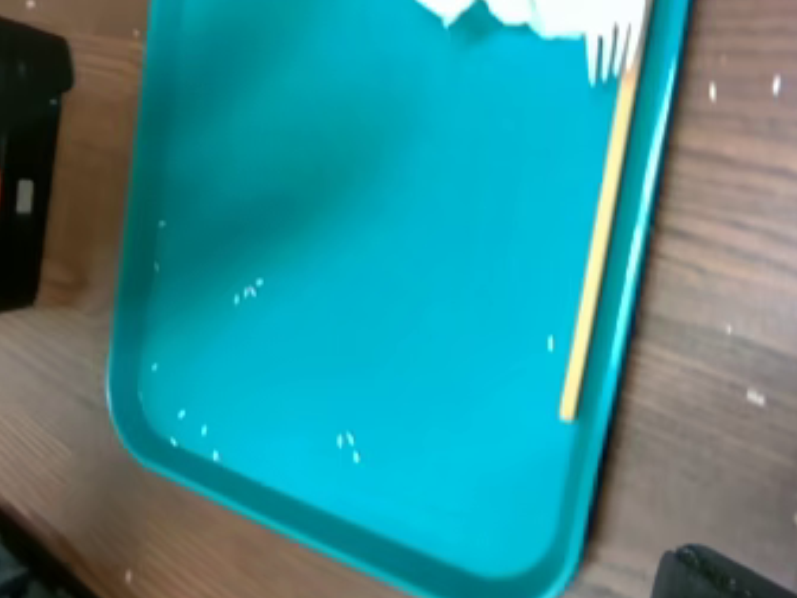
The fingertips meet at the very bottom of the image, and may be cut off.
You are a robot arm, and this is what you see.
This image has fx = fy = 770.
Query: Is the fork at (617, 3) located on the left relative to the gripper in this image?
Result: no
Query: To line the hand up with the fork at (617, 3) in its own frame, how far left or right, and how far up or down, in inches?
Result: 4.8 inches to the right and 2.1 inches up
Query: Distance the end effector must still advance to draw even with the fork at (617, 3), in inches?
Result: 9.4 inches
